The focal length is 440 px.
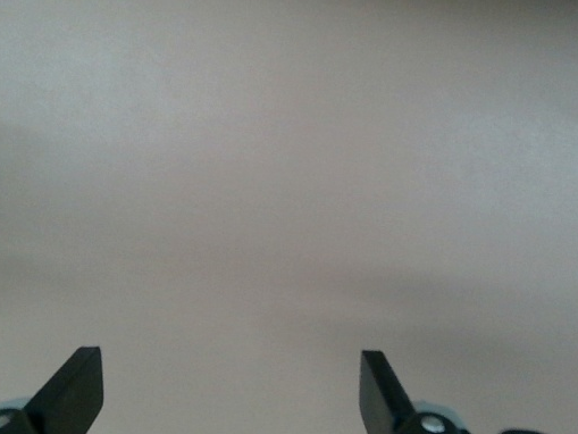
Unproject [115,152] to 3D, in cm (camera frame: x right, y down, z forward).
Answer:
(-22.0, -8.1, 54.0)

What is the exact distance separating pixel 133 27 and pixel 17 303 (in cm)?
38.4

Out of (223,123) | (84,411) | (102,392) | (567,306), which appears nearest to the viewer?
(84,411)

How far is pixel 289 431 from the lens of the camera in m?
0.58

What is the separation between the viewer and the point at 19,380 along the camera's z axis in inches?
22.13

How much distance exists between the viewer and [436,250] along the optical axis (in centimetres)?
57.1

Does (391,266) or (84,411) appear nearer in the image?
(84,411)

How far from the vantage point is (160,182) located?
546mm

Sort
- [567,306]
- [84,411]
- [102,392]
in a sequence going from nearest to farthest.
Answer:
[84,411]
[102,392]
[567,306]

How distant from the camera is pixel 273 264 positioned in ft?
1.85

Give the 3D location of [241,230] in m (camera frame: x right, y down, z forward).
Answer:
(-0.061, 0.016, 0.557)

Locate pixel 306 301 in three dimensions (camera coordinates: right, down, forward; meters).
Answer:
(0.021, 0.108, 0.569)

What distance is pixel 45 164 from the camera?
21.18 inches

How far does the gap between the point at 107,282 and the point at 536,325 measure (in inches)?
21.89

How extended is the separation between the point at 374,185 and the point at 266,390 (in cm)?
29.8

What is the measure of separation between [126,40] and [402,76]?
34.7cm

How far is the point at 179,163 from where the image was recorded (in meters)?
0.55

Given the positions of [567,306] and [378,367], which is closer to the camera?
[378,367]

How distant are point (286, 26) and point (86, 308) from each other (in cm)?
43.9

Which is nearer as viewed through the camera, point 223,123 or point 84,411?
point 84,411

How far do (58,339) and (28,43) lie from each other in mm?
379

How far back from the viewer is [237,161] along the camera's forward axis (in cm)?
54.8

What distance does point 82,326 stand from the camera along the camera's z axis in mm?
560
